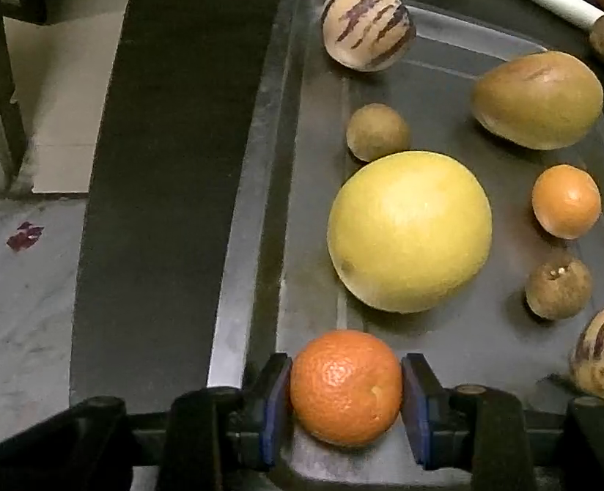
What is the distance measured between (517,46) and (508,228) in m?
0.155

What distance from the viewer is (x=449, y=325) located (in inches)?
8.01

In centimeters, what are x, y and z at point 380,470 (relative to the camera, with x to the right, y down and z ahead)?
(2.4, 7.3, 16.4)

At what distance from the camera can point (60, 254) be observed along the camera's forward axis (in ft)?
3.268

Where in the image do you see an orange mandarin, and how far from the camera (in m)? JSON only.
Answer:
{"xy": [344, 385], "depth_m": 0.136}

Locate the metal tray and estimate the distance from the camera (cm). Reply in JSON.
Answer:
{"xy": [261, 183], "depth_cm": 20.4}

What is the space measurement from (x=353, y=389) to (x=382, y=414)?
11 mm

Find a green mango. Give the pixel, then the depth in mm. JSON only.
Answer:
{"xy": [537, 100], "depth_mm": 240}

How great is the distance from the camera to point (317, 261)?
209mm

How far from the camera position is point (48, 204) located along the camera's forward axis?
105.7 cm

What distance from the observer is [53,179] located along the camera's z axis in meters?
1.083

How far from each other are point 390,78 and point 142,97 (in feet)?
0.436

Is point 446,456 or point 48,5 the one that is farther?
point 48,5

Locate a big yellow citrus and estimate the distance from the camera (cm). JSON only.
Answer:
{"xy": [410, 231], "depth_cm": 16.7}

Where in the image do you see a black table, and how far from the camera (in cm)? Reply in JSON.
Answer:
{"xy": [166, 138], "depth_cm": 23.2}

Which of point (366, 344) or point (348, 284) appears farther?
point (348, 284)

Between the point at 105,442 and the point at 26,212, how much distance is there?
1100 millimetres

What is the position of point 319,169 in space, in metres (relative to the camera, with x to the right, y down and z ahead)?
(0.007, -0.033, 0.237)

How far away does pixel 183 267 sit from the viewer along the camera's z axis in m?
0.197

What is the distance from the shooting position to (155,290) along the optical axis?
0.189 metres

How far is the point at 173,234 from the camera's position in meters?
0.204

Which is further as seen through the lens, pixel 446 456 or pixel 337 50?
pixel 337 50
